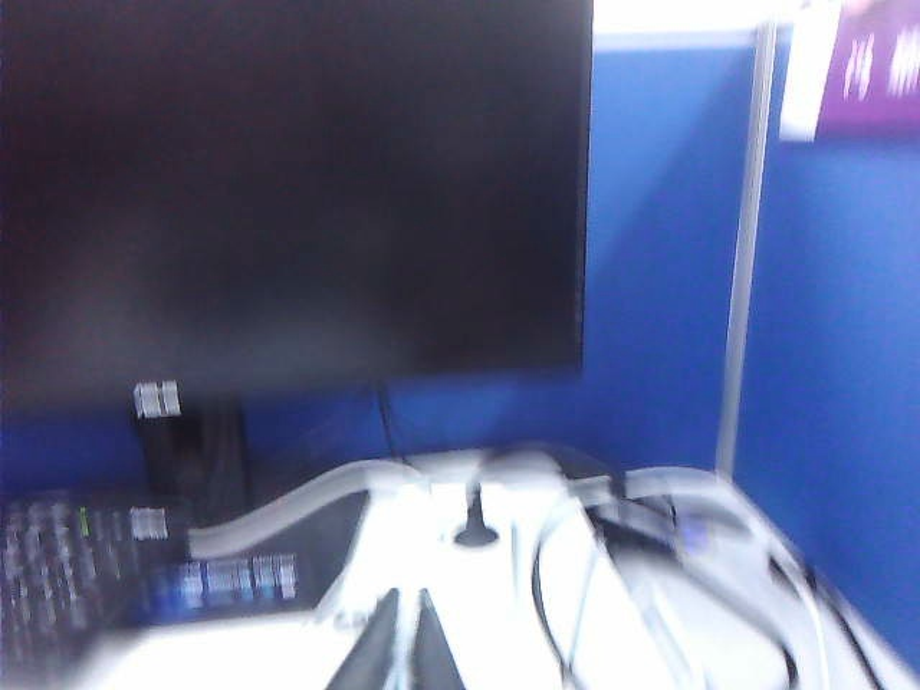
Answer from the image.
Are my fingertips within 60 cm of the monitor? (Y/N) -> Y.
